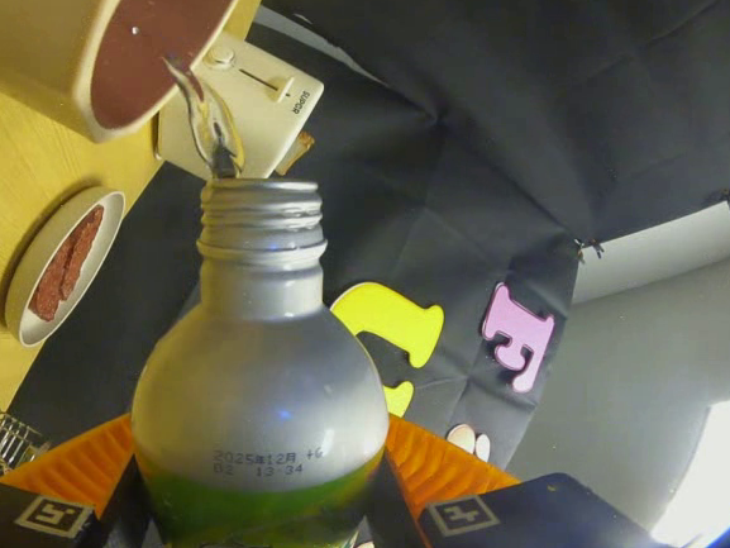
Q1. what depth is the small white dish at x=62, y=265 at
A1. The camera is separated from the small white dish at x=62, y=265 by 331 millimeters.

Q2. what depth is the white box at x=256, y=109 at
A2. The camera is separated from the white box at x=256, y=109 by 393 millimeters.

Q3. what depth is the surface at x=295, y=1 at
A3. The camera is separated from the surface at x=295, y=1 by 736 millimeters.

